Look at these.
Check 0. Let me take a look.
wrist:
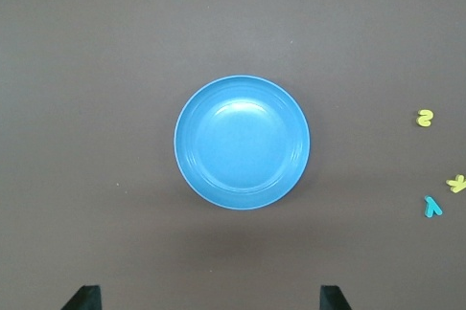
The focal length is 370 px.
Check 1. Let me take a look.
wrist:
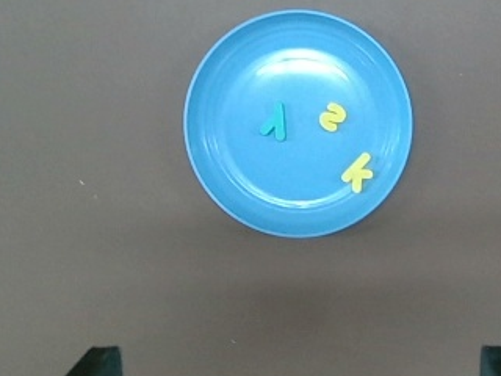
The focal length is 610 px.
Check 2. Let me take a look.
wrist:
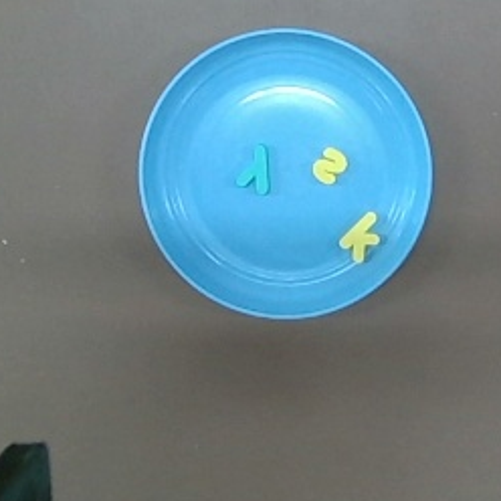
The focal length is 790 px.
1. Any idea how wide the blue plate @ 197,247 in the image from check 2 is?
Around 20.0 centimetres.
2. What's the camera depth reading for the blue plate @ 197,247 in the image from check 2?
Around 54.5 centimetres.
